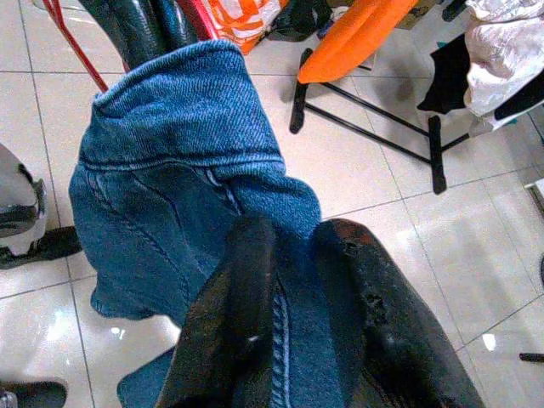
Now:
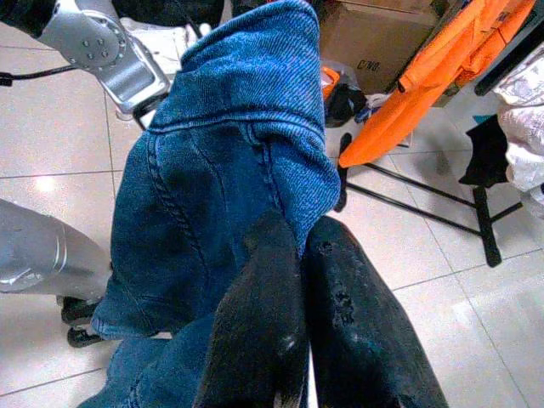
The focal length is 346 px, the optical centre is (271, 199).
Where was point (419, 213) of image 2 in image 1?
[374, 139]
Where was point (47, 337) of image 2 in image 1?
out of view
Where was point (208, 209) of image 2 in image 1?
moved
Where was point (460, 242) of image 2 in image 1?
[410, 170]
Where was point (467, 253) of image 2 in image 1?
[416, 181]
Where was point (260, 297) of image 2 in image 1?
on the gripper
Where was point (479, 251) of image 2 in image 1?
[427, 179]
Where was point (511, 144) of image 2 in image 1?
[473, 65]
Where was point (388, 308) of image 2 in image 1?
on the gripper
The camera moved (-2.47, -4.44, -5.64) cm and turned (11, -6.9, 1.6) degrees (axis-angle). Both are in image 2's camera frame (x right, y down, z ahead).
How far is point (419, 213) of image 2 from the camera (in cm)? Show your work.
In image 1: (374, 139)
Lens distortion: small
With the camera's turn undone = (374, 139) rotated by (-11, 6.9, -1.6) degrees = (418, 201)
Disparity in y = 201 − 213 = -12 px
Pixels from centre = 201 − 199 = 2 px
Depth = (focal length × move down − pixels from centre × move ahead) ÷ disparity = (346 × (-4.44) − 2 × (-5.64)) ÷ (-12) = (-1536.24 − (-11.28)) ÷ (-12) = -1524.96 ÷ (-12) = 127.1 cm
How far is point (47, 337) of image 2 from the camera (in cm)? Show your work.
In image 1: out of view, so can't triangulate
Depth by eye ≈ 81.8 cm
